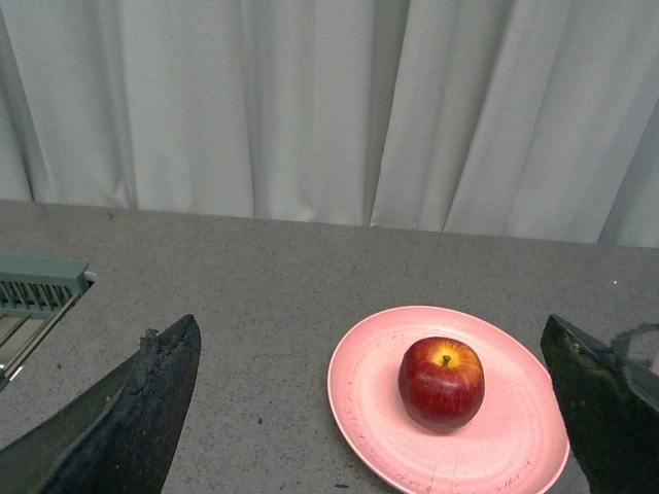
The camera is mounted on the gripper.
What is the lateral distance, with direction, from the gripper tips to the plate seen at [513, 447]? Roughly is fine. -> Right 158 millimeters.
How far left/right must the TCP travel to sit in line with the apple seen at [440, 373]? Roughly is fine. -> Right 86 millimeters.
What forward distance along the approach axis separates the fingertips from the plate seen at [513, 447]? Roughly is fine. -> 154 millimeters.
